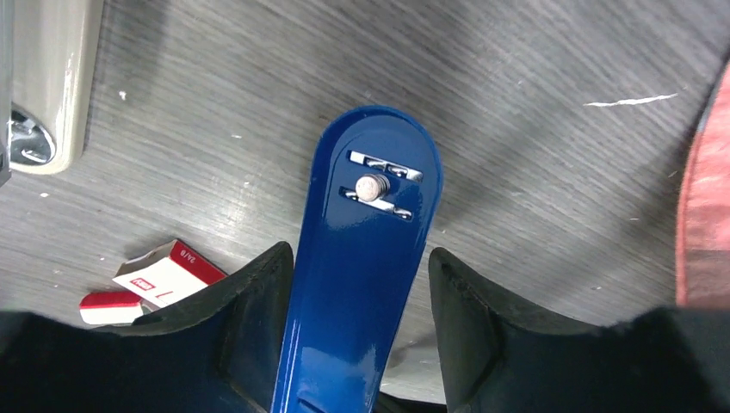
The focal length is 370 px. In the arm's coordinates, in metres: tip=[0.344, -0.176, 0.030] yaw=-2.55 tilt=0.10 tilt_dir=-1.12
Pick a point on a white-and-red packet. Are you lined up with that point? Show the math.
White-and-red packet: at (168, 274)
Where the gripper would land: (358, 253)
Gap right in the image ≈ -0.089 m
Gap up in the image ≈ -0.025 m
Image right, in the arm's axes = (cos(yaw), sin(yaw)) = (cos(-2.55), sin(-2.55)) = (-0.830, -0.558)
Image up, in the arm's axes = (-sin(yaw), cos(yaw)) = (0.558, -0.830)
Move = gap right × image right + gap up × image up = -0.089 × (-0.830, -0.558) + (-0.025) × (0.558, -0.830) = (0.060, 0.070) m
Target = tip + move = (0.344, -0.176) + (0.060, 0.070) = (0.404, -0.106) m
Distance to move = √(0.060² + 0.070²) = 0.092 m
Lined up (within 0.02 m)? 0.092 ≥ 0.02, so no
